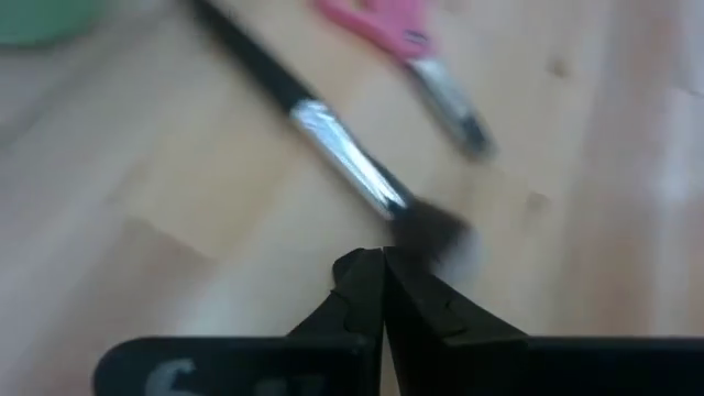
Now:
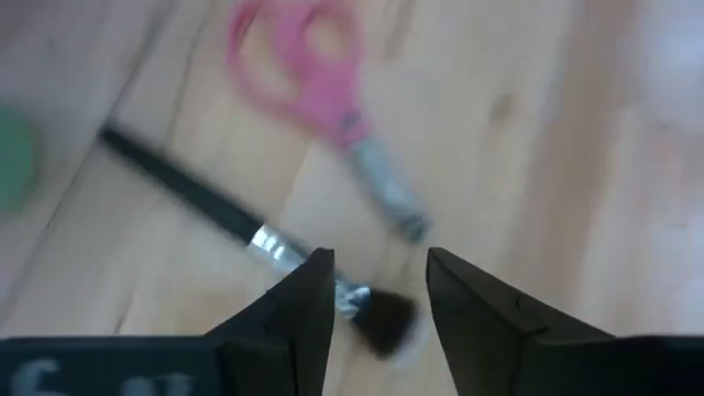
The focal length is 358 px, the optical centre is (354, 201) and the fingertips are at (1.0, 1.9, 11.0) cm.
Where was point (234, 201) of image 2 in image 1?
[291, 72]
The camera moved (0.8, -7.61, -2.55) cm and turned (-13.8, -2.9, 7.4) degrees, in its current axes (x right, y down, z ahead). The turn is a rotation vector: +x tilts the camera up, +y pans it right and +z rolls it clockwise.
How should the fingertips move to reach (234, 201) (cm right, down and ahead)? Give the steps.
In image 1: (291, 72)
Lens distortion: small
Without the rotation = (291, 72) rotated by (13.8, 2.9, -7.4) degrees = (279, -25)
Shift in y = -25 − 201 = -226 px
Pixels from centre = -25 − 201 = -226 px
Depth = (focal length × move down − pixels from centre × move ahead) / shift = (358 × (-7.61) − (-226) × (-2.55)) / (-226) = (-2724.38 − 576.3) / (-226) = -3300.68 / (-226) = 14.6 cm
Right of the camera = (x − centre x) × depth / focal length = (234 − 354) × 14.6 / 358 = -4.9 cm
Down from the camera = (y − centre y) × depth / focal length = (201 − 201) × 14.6 / 358 = 0.0 cm
Offset = (right, down, depth) − fingertips = (-4.9, 0.0, 14.6) − (1.0, 1.9, 11.0) = (-5.9, -1.9, 3.6) cm
If I closed now, would that point be between the fingertips? no
